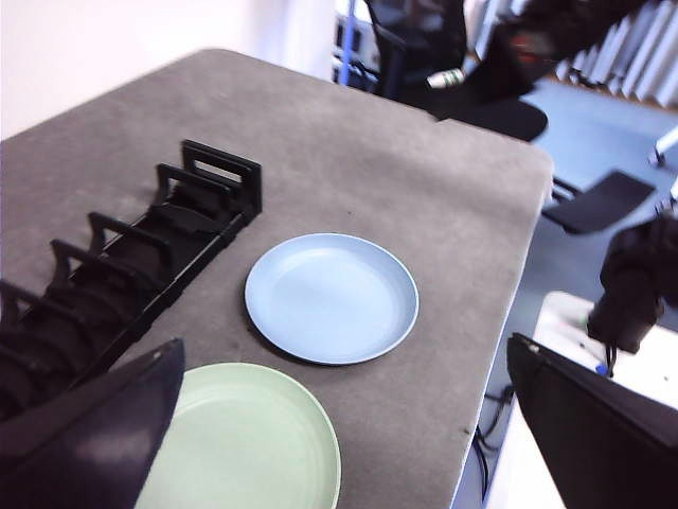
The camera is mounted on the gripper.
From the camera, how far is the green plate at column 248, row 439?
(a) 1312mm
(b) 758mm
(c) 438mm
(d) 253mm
(c) 438mm

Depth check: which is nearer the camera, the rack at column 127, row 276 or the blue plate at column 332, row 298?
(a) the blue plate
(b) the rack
(b) the rack

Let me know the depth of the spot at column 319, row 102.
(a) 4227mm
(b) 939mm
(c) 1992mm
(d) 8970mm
(b) 939mm

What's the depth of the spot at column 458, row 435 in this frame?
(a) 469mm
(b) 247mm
(a) 469mm

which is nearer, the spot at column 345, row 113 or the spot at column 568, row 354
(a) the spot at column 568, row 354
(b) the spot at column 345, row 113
(a) the spot at column 568, row 354

